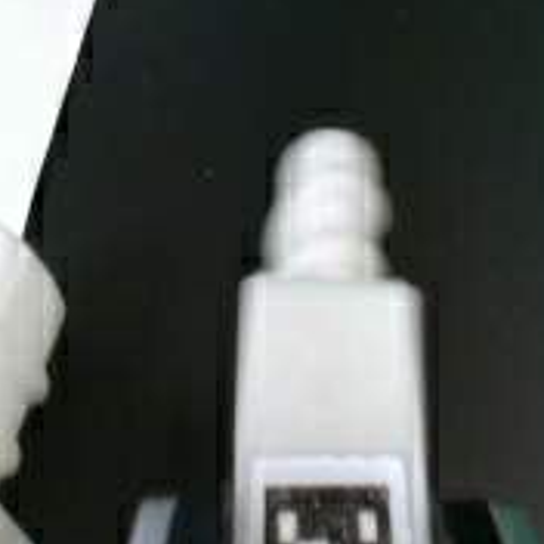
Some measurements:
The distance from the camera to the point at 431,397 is 116 millimeters.
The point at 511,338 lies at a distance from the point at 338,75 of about 66 millimeters.
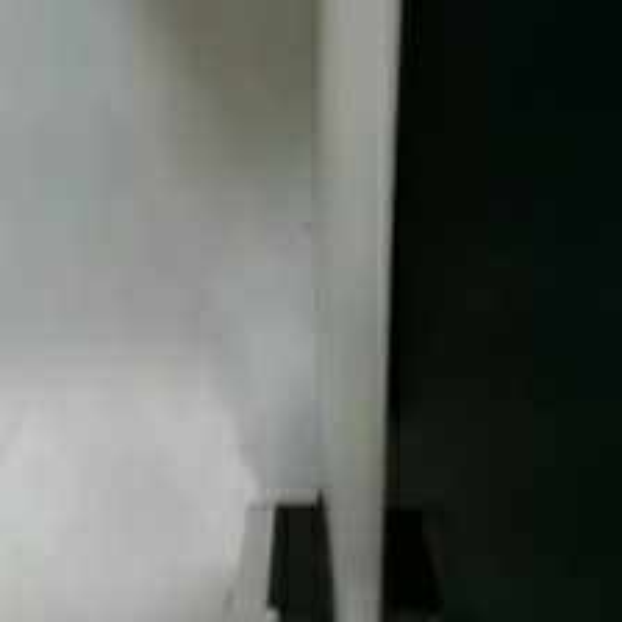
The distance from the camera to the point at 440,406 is 102 millimeters.
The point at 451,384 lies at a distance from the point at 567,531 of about 43 millimeters.
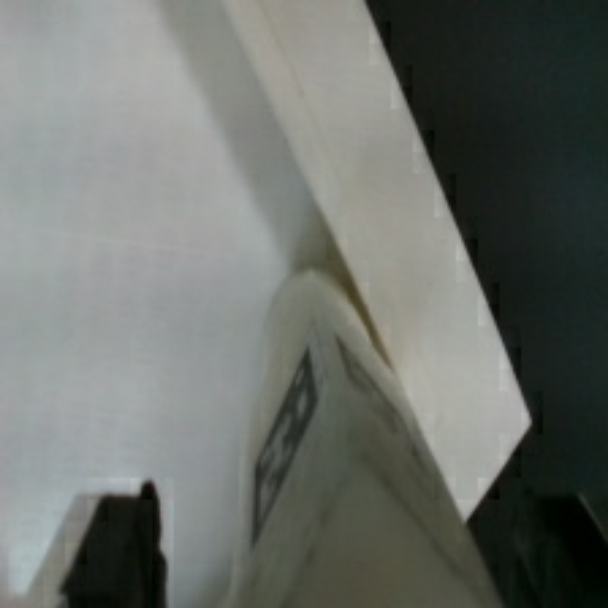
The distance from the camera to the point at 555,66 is 147 millimeters.
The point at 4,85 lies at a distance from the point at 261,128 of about 79 millimeters.
